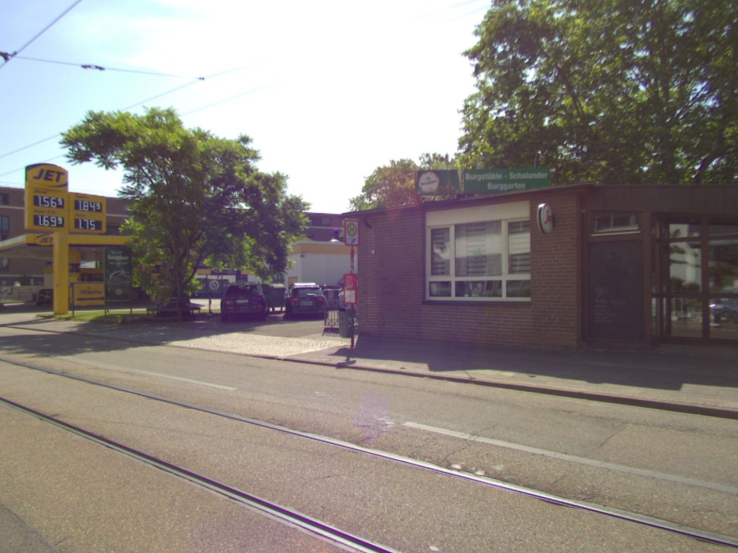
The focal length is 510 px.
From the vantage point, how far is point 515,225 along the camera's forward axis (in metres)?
12.4

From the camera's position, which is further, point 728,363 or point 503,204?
point 503,204

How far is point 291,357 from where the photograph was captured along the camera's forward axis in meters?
11.4

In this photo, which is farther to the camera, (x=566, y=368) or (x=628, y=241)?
(x=628, y=241)

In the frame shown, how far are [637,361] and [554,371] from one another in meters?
1.82

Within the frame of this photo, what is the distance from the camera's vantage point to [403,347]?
499 inches

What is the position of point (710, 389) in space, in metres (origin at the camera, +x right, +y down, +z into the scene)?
(4.82, 1.56, 7.71)

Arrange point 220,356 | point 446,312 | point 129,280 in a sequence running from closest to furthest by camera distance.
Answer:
1. point 220,356
2. point 446,312
3. point 129,280

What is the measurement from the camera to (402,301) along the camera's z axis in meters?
13.7

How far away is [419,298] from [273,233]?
1163 cm

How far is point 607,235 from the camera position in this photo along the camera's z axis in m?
11.1

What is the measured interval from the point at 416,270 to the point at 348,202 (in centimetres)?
6607

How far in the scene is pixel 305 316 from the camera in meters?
21.6

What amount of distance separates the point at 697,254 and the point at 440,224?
541cm

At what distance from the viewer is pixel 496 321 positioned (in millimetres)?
12093

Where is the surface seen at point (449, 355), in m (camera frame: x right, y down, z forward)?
(1.70, 1.64, 11.22)

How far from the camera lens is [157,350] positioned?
43.1ft

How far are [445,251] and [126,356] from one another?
8.17 meters

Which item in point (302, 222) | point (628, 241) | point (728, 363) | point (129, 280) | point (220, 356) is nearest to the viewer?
point (728, 363)

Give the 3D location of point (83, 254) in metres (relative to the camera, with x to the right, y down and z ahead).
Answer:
(-25.70, -1.95, 44.39)

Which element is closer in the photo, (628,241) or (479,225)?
(628,241)

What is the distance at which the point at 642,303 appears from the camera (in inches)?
421

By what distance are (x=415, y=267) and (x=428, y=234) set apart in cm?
91
